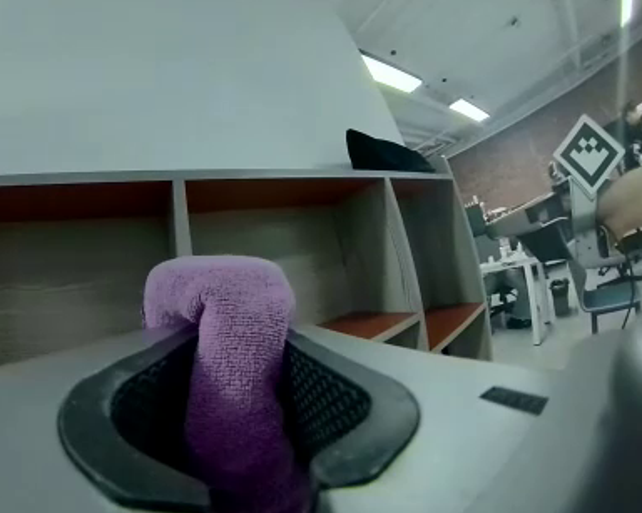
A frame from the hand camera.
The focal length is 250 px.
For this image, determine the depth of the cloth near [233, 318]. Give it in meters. 0.080 m
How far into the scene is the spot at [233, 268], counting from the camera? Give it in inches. 3.8 in
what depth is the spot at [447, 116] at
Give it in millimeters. 3800 mm
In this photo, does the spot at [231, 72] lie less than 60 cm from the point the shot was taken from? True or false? true
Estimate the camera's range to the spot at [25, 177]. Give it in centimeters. 11.1 cm
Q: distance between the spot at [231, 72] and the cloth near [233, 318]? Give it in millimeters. 534 mm
